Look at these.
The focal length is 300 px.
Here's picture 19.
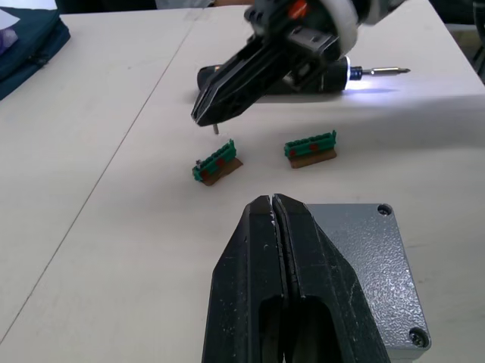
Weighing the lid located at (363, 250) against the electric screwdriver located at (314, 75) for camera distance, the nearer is the lid.
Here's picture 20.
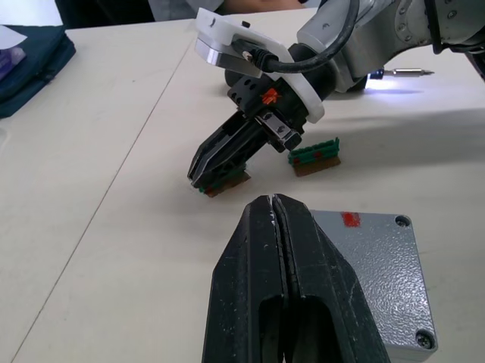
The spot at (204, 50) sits one hundred ninety-nine millimetres from the camera.
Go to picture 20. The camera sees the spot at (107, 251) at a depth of two hundred fifty-six millimetres.
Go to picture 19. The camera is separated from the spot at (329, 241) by seventy millimetres.
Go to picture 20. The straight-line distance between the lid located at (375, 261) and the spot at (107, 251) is two hundred fifteen millimetres.
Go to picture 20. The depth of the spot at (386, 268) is one hundred fifty millimetres.
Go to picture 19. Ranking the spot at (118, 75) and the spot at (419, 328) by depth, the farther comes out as the spot at (118, 75).
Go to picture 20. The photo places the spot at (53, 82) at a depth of five hundred twenty millimetres.
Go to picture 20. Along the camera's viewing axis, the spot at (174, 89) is four hundred eighteen millimetres out.
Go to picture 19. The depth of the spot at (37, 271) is two hundred twenty-eight millimetres.
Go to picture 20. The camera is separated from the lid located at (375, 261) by one hundred fifty-three millimetres.
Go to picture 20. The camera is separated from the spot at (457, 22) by two hundred one millimetres.
